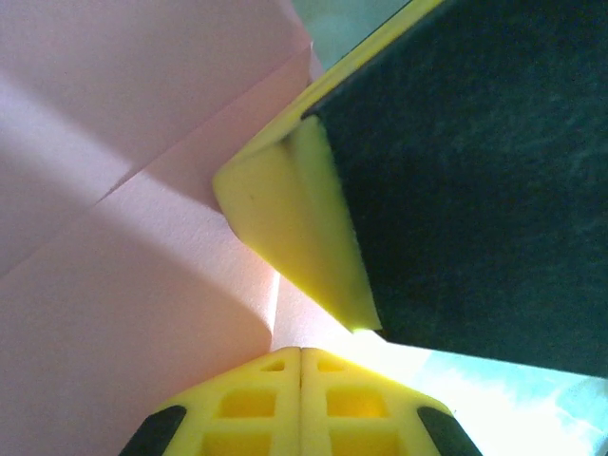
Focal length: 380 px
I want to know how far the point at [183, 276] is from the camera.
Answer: 3.1 in
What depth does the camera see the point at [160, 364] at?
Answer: 3.1 in
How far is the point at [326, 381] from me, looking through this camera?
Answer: 2.9 in
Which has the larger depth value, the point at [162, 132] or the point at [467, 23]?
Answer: the point at [162, 132]
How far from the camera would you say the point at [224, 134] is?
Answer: 3.1 in
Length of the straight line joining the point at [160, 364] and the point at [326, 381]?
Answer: 1.4 in
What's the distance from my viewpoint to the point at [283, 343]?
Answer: 3.7 in
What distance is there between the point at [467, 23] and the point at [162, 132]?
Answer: 2.2 in
